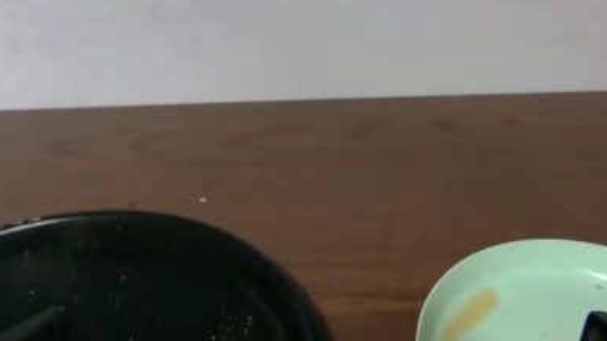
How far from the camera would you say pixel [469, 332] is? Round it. I'd estimate 28 centimetres.
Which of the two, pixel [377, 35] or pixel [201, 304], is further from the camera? Pixel [377, 35] is further away.
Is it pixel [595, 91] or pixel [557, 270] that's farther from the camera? pixel [595, 91]
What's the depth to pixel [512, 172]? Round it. 45 centimetres.
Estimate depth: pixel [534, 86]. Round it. It's about 59 centimetres away.
